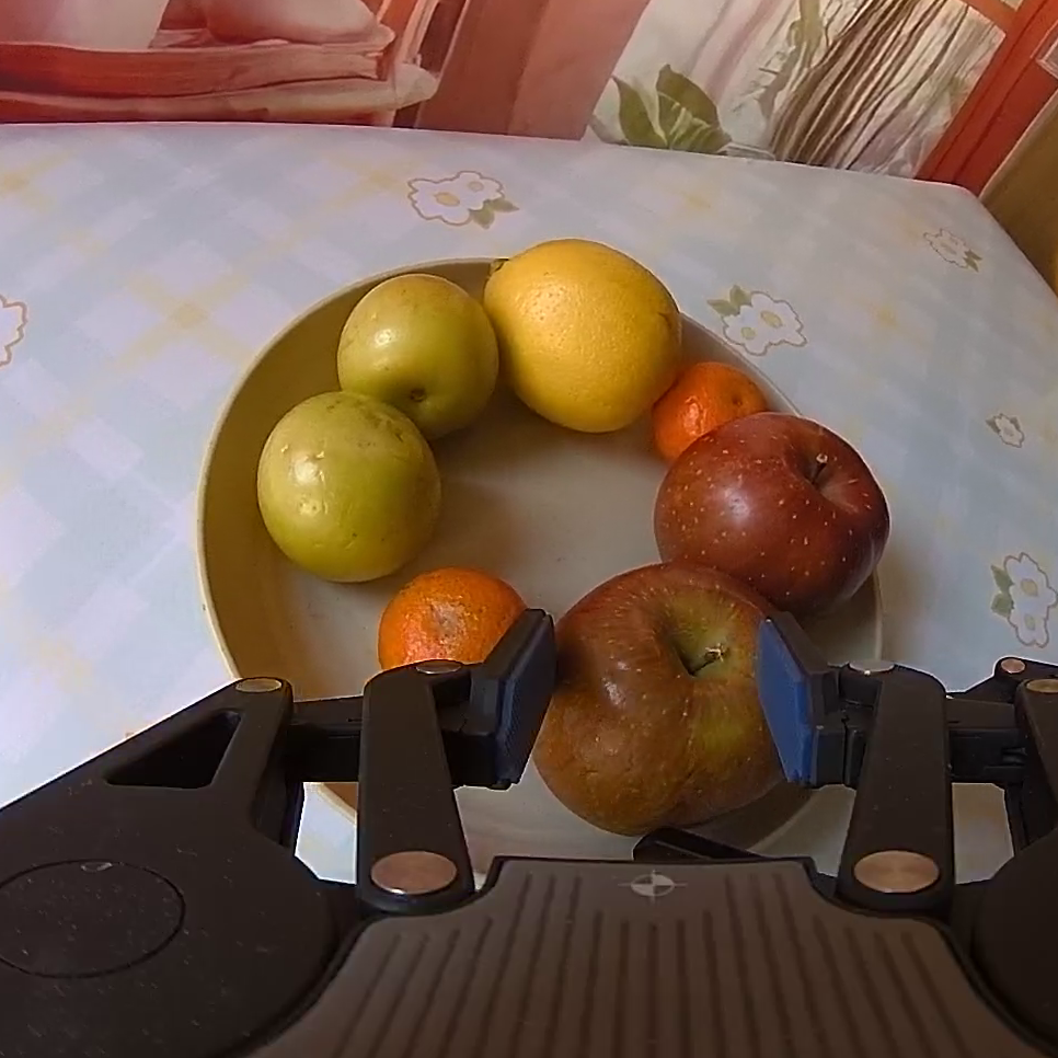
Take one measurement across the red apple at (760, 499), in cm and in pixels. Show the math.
True size ≈ 6.2 cm
Edge pixels: (673, 463), (882, 550)
Apparent size = √((882 - 673)² + (550 - 463)²) = 226 px
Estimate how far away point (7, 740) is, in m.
0.140
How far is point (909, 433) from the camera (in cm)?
34.1
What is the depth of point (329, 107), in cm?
40.2
